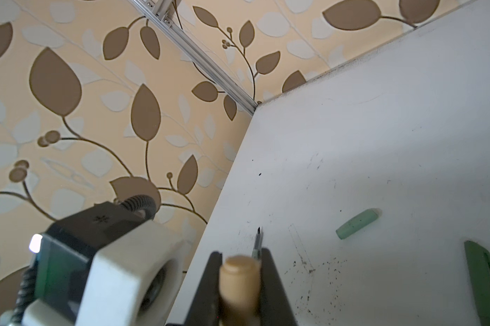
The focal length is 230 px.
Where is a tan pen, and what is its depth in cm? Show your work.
Location: (239, 293)
Endpoints: (219, 300), (259, 300)
Size in pixels = 259 - 219 = 40 px
Actual size: about 1.2 cm
Distance = focal length * actual size / size in pixels = 230 * 1.2 / 40 = 6.9 cm
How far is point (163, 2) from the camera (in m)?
0.633
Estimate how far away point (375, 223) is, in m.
0.308
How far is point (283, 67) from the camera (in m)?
0.661
